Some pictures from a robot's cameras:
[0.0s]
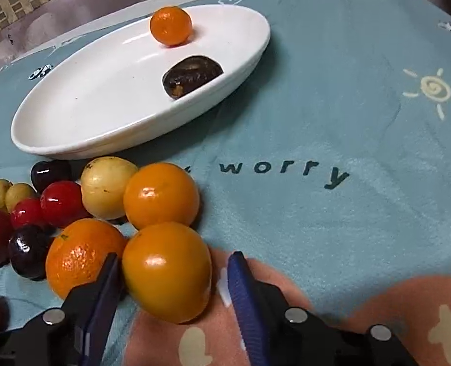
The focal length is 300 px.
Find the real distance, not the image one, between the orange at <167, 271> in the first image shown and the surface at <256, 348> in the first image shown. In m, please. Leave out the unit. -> 0.04
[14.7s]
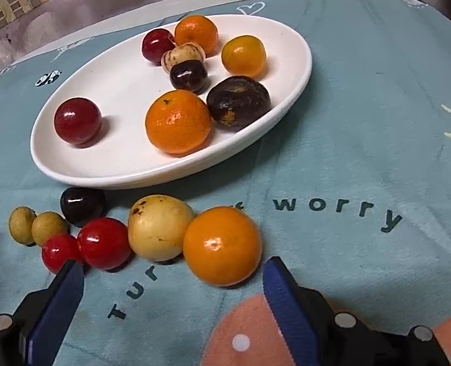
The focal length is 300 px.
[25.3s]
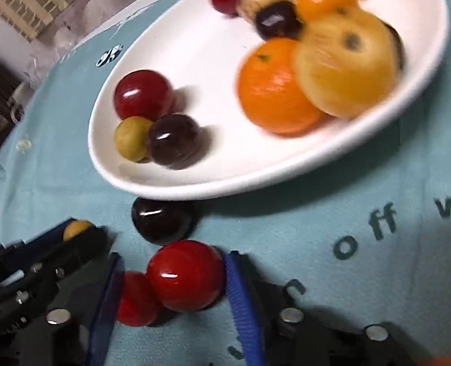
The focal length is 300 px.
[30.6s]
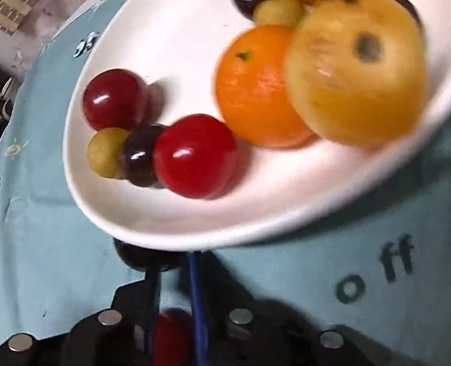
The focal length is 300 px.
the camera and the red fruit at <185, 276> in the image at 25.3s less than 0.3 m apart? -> yes
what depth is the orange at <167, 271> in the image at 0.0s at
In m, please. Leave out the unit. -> 0.10
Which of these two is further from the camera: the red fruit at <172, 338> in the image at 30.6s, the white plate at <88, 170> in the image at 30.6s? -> white plate
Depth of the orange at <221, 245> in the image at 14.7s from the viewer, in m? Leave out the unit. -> 0.13
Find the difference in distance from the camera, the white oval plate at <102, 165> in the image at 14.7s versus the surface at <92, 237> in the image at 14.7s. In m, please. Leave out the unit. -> 0.06
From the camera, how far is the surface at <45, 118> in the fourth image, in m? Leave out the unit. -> 0.33
